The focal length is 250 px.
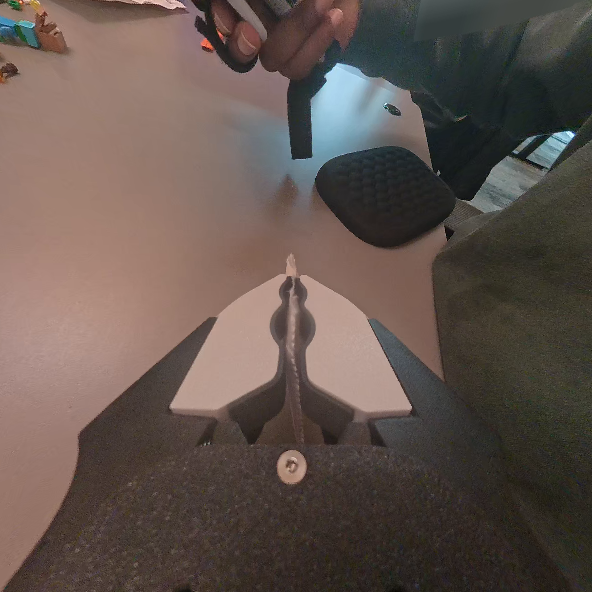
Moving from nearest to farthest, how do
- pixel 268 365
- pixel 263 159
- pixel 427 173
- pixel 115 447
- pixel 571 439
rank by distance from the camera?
pixel 115 447 < pixel 268 365 < pixel 571 439 < pixel 263 159 < pixel 427 173

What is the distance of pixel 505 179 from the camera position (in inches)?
90.55

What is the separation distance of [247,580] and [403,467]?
32 mm

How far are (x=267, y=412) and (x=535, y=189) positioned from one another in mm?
279

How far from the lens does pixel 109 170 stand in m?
0.21

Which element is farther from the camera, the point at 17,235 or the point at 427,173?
the point at 427,173

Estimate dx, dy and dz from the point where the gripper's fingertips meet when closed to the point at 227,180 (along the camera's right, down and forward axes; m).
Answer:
(-0.065, -0.103, 0.098)

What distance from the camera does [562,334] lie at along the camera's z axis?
16.5 cm

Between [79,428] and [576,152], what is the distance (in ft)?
1.26

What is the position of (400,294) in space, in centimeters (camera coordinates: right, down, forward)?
(9.9, -0.1, 23.7)

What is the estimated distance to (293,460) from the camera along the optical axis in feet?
0.17

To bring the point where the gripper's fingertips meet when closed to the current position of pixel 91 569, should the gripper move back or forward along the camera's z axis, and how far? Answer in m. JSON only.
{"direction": "back", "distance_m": 0.107}

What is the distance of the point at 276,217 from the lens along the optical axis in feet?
0.78

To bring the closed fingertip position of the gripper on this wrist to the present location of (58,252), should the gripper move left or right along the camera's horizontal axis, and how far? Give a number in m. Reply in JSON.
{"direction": "left", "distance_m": 0.157}

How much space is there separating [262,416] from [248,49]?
0.23m

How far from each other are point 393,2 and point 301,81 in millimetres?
104

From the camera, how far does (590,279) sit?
16.4 cm

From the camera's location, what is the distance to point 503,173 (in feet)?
7.74

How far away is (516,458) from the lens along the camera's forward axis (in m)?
0.16

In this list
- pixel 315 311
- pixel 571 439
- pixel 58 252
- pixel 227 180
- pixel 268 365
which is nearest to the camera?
pixel 268 365

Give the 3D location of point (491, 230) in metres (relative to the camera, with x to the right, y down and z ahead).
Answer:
(0.179, -0.060, 0.229)

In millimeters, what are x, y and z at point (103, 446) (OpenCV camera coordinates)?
(-43, 33, 55)

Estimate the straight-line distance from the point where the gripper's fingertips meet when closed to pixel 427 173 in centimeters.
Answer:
28.9

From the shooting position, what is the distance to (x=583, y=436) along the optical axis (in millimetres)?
140

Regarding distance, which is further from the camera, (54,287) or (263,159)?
(263,159)

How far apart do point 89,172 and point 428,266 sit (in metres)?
0.32

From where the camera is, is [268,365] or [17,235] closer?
[268,365]
